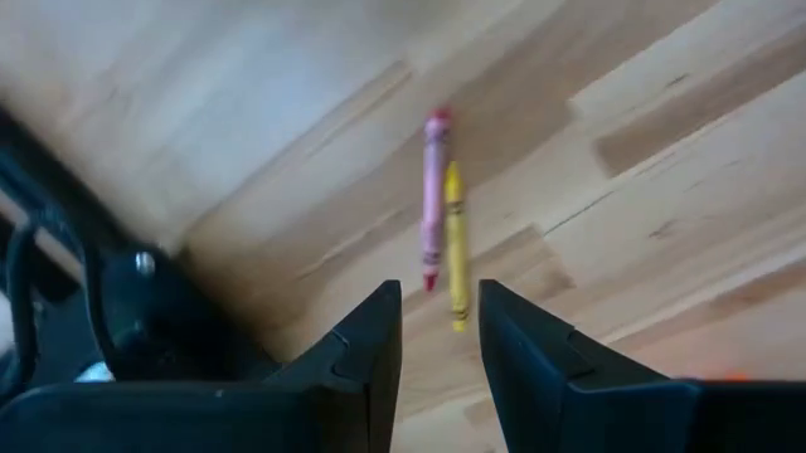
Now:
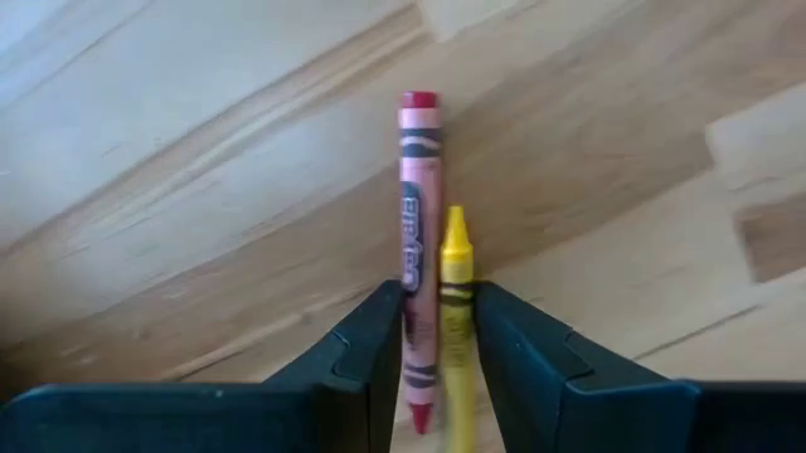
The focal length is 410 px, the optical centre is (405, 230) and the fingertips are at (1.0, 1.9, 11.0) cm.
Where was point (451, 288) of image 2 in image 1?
[450, 206]
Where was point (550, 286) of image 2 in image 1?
[497, 198]
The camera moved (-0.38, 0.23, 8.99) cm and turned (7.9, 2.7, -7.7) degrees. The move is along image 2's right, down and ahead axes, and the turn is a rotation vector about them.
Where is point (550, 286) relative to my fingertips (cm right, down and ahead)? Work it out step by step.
Match in image 1: (497, 198)
Lens distortion: small
Without the rotation = (497, 198) rotated by (-7.9, -2.7, 7.7) degrees = (477, 266)
Disparity in x = 477 - 550 = -73 px
Pixels from centre = 477 - 405 = 72 px
Depth = (focal length * move right - pixels from centre * move ahead) / disparity = (410 * (-0.38) - 72 * 8.99) / (-73) = (-155.8 - 647.28) / (-73) = -803.08 / (-73) = 11.0 cm
Right of the camera = (x - centre x) * depth / focal length = (550 - 405) * 11.0 / 410 = 3.9 cm
Down from the camera = (y - centre y) * depth / focal length = (286 - 230) * 11.0 / 410 = 1.5 cm
From the fingertips = (right, down, depth) - fingertips = (3.9, 1.5, 11.0) - (1.0, 1.9, 11.0) = (2.9, -0.4, 0.0) cm
Would the fingertips close on that exact spot? maybe
